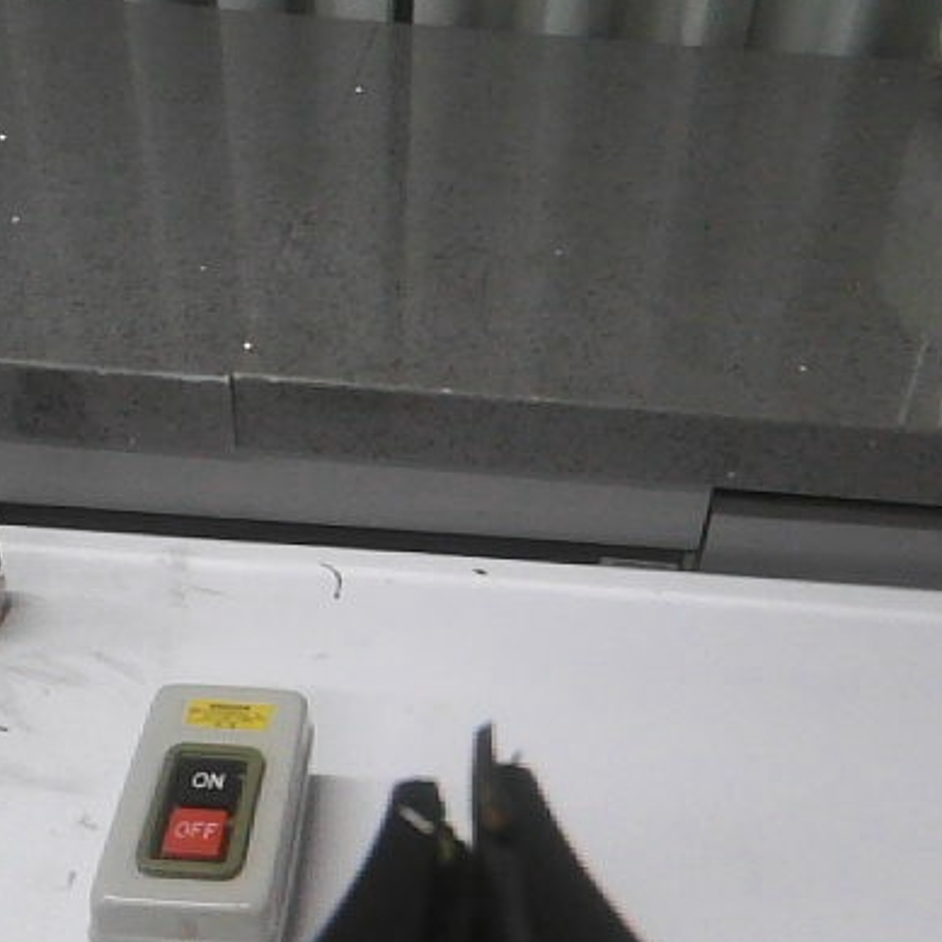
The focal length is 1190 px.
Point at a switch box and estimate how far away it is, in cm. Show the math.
Position in the image: (197, 870)
Opposite edges: (109, 832), (296, 857)
Apparent span = sqrt((296 - 109)^2 + (857 - 832)^2) = 189 px
Actual span ≈ 5.9 cm
Distance from the camera = focal length * actual span / apparent span = 1190 * 5.9 / 189 = 37.1 cm
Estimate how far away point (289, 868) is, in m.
0.390
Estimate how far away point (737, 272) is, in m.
0.640
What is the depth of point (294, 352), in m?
0.542
